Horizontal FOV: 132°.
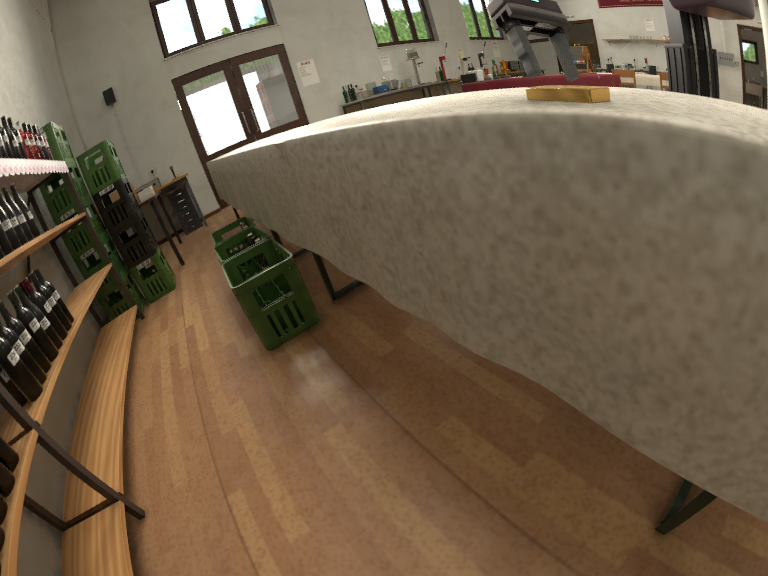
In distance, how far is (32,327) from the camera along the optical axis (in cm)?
69.3

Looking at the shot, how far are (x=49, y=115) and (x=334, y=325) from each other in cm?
381.3

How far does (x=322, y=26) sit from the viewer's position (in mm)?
4192

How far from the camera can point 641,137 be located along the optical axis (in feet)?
0.695

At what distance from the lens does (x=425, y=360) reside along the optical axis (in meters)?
1.102

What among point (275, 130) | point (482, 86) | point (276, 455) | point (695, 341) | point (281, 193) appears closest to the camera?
point (695, 341)

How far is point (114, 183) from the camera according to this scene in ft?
5.884

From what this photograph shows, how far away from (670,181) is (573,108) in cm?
12.5

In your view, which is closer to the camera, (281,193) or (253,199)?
(281,193)

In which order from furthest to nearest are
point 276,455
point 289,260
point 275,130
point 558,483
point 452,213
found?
point 275,130
point 289,260
point 276,455
point 558,483
point 452,213

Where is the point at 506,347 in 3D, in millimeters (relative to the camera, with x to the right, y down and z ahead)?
(209, 102, 537)

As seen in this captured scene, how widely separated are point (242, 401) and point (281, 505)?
490 millimetres

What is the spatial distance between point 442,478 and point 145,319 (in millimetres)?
2330

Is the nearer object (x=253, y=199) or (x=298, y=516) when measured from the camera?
(x=298, y=516)

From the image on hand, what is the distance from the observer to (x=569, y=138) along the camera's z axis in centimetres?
27.6

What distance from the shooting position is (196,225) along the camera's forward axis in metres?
3.934

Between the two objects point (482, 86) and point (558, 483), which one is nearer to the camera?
point (558, 483)

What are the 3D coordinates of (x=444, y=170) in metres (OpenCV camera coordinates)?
(0.087, -0.168, 0.452)

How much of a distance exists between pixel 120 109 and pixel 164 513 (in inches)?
190.19

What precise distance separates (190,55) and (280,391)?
485.3 cm

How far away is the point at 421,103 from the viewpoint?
749 millimetres

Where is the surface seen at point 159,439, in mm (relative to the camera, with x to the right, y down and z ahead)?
(-909, 613, 1036)

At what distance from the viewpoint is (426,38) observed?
5855mm
